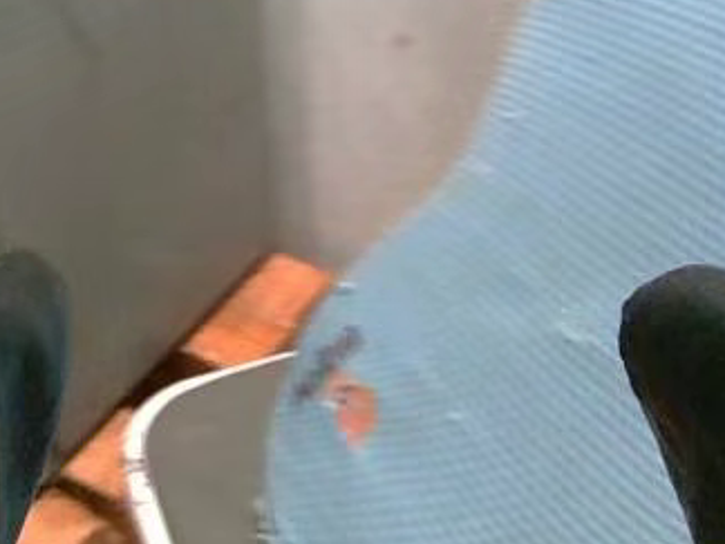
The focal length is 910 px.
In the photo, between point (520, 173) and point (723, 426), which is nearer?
point (723, 426)

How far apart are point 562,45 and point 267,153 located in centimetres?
52.0

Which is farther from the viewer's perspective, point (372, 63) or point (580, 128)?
point (372, 63)

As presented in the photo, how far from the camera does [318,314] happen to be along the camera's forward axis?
21.19 inches

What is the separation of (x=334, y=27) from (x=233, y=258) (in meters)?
0.26

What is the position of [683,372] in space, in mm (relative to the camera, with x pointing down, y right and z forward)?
(10, 32, 95)

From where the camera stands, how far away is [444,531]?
17.37 inches

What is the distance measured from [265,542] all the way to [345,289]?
150 mm

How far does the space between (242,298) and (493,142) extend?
21.32 inches

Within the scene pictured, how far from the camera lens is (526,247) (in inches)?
18.84

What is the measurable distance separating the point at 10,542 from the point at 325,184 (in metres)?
0.92

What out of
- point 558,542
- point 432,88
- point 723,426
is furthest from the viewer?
point 432,88

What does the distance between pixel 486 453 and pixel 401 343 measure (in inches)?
3.21

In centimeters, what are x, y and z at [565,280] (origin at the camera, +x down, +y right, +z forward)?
(0.4, 9.9, 46.1)

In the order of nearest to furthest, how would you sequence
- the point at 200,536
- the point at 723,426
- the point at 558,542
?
the point at 723,426 < the point at 558,542 < the point at 200,536

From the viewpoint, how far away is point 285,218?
3.412 ft

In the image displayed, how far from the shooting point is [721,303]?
9.1 centimetres

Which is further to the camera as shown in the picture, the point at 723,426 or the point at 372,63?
the point at 372,63

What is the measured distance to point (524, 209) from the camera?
19.06 inches

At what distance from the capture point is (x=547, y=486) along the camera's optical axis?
42.0 centimetres

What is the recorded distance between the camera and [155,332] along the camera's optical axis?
0.88 metres

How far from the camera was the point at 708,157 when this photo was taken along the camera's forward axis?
0.41 meters

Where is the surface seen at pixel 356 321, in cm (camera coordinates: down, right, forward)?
(2.8, -0.5, 52.1)
